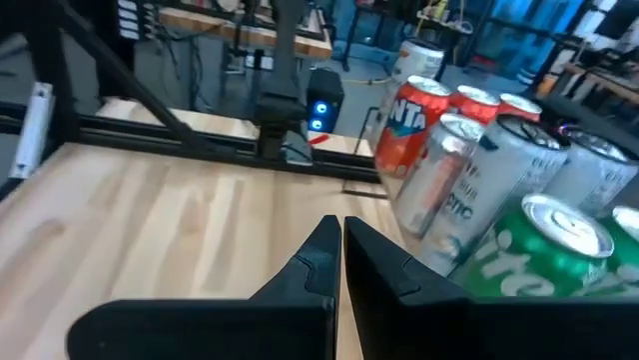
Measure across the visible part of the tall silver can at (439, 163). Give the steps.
Real size ≈ 12.7 cm
Edges: (404, 226), (465, 117)
Apparent size = √((465 - 404)² + (226 - 117)²) = 125 px
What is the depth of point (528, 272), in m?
0.196
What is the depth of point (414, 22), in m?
3.562
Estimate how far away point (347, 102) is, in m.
3.051
